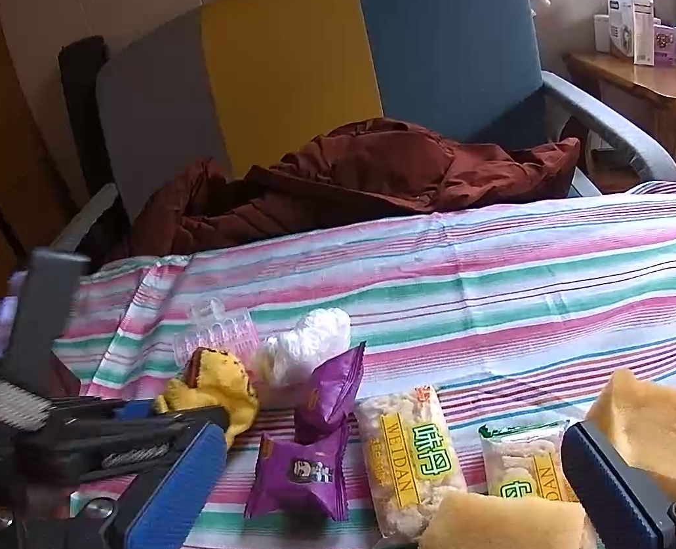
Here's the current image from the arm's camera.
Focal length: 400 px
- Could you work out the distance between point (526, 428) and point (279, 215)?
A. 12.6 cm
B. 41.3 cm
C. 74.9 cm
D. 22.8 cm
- B. 41.3 cm
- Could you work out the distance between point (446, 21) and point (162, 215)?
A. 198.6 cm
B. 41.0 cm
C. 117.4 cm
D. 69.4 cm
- D. 69.4 cm
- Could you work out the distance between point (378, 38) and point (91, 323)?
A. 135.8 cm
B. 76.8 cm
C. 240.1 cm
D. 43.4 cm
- B. 76.8 cm
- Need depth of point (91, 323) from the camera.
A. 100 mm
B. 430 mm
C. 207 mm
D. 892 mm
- B. 430 mm
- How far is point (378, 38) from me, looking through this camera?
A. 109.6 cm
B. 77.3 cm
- B. 77.3 cm
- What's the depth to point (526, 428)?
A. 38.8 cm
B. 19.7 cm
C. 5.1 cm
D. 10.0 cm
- B. 19.7 cm
